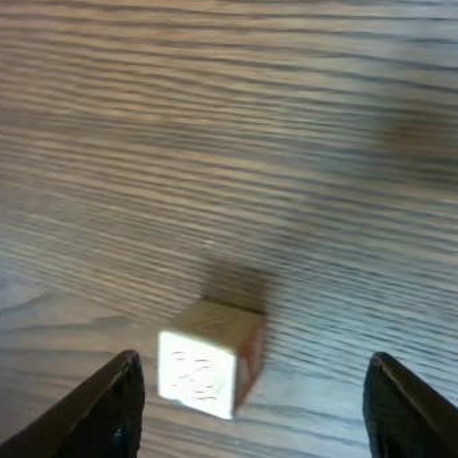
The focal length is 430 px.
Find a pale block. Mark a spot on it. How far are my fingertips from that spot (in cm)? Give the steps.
Where the fingertips would meet: pixel (251, 375), depth ≈ 9.5 cm
Pale block: pixel (213, 337), depth ≈ 15.4 cm
Forward = object depth - fingertip depth = 15.4 - 9.5 = 5.9 cm
Right of the fingertips ≈ -1.4 cm
Down from the fingertips ≈ 0.8 cm
Straight-line distance = √(forward² + right² + down²) = √(5.9² + (-1.4)² + 0.8²) = 6.1 cm
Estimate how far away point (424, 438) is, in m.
0.064
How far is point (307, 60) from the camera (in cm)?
14.6
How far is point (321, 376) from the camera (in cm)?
17.0
